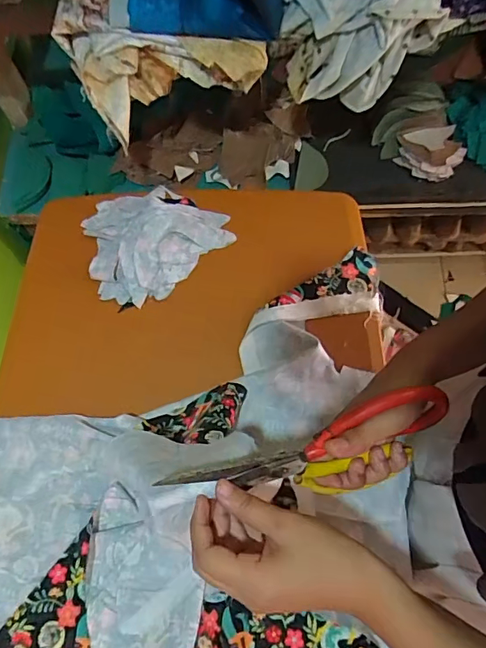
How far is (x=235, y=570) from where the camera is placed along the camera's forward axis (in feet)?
0.923

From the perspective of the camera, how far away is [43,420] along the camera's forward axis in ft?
1.740

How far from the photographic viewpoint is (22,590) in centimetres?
49.2

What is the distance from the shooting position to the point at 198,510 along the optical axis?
1.012 ft

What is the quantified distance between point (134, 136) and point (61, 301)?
41.3 cm

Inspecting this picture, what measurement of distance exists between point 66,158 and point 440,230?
0.744 m

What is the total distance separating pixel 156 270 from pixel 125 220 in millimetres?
92

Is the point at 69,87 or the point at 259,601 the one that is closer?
the point at 259,601

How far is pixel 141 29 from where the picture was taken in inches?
20.86

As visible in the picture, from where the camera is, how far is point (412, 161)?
0.762 meters

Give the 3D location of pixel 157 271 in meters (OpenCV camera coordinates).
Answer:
(-0.116, -0.071, 0.627)

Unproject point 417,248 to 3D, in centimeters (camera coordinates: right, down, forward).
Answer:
(43.0, -18.5, 114.0)

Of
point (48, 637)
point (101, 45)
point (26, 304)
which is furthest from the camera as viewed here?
point (26, 304)

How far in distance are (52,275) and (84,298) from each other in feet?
0.187

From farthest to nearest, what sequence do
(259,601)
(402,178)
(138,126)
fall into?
(138,126)
(402,178)
(259,601)

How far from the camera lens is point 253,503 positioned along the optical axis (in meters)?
0.304

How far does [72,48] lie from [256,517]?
0.571m

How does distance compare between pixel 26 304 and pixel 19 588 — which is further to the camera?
pixel 26 304

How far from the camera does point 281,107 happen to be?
79.6 centimetres

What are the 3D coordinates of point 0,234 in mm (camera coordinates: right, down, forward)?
(-469, -174, 897)

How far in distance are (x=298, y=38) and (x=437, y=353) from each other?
0.439m

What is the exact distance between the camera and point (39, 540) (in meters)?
0.511

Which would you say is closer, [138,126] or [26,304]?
[26,304]
